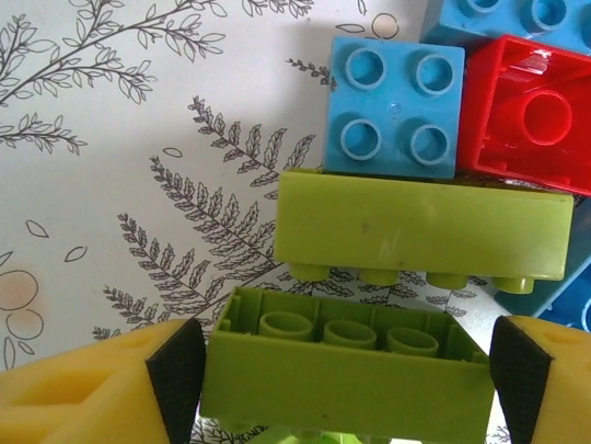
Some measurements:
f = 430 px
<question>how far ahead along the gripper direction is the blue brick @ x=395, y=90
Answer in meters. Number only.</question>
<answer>0.028</answer>
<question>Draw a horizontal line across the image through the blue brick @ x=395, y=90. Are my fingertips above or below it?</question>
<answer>below</answer>
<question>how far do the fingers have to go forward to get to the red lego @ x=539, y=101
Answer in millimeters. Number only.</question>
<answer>34</answer>
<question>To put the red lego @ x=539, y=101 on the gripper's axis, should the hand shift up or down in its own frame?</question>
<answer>up</answer>
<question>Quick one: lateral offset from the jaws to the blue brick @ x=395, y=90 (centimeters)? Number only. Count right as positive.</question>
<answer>1.1</answer>
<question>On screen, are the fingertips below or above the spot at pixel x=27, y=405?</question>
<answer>above</answer>
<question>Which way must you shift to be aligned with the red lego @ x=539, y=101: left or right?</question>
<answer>right</answer>
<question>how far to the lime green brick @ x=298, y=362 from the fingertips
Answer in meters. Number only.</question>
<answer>0.012</answer>
